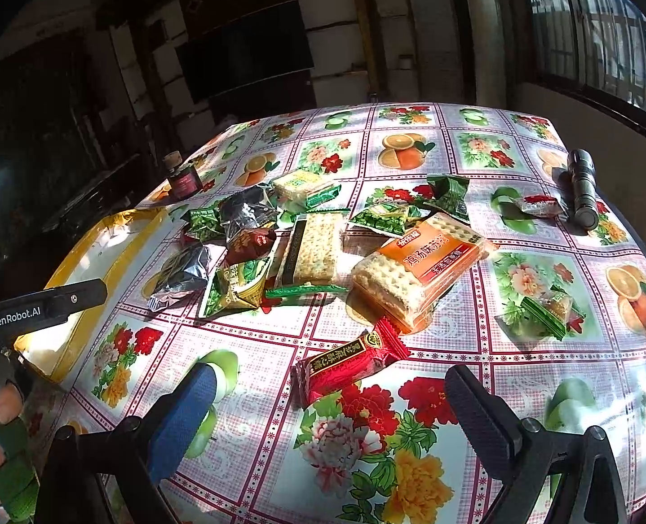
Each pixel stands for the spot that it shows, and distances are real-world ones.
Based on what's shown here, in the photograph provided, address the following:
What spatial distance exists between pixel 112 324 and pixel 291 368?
0.774 ft

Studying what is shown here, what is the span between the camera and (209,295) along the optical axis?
0.223 metres

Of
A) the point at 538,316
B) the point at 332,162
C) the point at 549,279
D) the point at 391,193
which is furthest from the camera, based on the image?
the point at 332,162

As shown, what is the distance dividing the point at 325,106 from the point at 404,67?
2.654 ft

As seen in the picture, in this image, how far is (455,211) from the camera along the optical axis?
25.8 cm

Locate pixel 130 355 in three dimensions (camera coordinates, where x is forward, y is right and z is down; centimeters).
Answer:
(20.7, -18.6, 8.5)

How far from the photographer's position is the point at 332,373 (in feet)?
0.488

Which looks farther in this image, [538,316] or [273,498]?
[538,316]

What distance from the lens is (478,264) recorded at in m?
0.211

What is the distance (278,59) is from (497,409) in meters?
2.627

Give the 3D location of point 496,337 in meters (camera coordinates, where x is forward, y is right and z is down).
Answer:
(0.156, 0.119, 0.050)

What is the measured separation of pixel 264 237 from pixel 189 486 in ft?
0.679

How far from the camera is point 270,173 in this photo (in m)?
0.439

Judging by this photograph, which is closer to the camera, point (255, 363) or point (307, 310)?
point (255, 363)

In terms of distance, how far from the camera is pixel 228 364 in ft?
0.607

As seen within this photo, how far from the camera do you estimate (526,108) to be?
127.2 cm

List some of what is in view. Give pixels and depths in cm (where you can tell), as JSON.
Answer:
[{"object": "glossy red wrapped bar", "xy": [348, 364], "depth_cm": 15.0}, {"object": "metal flashlight", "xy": [582, 185]}, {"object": "long cracker sleeve", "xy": [312, 248], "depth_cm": 23.5}]

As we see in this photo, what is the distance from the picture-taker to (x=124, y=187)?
1543mm
